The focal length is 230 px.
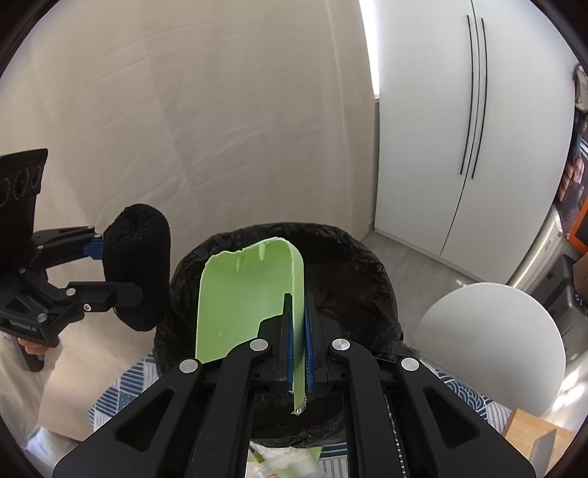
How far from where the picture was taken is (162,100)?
34.4cm

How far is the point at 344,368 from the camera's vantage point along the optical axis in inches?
2.77

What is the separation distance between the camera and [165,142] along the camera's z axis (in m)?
0.40

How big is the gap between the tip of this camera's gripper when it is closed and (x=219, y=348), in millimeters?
62

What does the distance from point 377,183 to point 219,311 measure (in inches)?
52.93

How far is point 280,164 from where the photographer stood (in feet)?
2.19

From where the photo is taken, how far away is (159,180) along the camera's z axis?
1.392 ft

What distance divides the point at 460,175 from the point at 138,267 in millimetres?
1196

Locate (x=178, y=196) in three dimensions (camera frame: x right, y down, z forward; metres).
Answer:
(-0.269, -0.112, 0.474)

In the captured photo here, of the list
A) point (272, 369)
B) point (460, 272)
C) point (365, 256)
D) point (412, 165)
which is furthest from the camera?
point (460, 272)

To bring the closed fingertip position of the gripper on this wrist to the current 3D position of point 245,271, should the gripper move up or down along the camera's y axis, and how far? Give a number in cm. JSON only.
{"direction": "up", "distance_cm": 1.9}

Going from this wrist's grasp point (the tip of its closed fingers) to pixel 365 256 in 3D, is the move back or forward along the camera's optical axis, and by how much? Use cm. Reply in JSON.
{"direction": "forward", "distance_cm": 8.8}

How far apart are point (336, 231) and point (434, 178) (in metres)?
1.02

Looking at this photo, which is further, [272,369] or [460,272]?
[460,272]

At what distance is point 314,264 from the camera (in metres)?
0.30

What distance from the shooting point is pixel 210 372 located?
69mm

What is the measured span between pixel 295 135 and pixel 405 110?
2.078 ft

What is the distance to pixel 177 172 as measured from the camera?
44.9cm

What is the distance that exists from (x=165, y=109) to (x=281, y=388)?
518 millimetres

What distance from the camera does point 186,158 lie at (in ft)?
1.48

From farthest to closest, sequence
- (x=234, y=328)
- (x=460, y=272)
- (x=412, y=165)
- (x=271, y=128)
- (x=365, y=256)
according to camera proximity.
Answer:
1. (x=460, y=272)
2. (x=412, y=165)
3. (x=271, y=128)
4. (x=365, y=256)
5. (x=234, y=328)

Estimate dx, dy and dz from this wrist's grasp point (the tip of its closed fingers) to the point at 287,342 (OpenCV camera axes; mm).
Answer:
(-3, 2, -47)

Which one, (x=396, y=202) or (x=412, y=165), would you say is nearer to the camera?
(x=412, y=165)

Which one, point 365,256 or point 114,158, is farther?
point 114,158

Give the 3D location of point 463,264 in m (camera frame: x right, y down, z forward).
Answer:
(1.027, 0.124, 1.081)

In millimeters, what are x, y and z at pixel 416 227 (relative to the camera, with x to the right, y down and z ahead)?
(742, -104, 1215)

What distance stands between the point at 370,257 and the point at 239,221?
0.49 metres
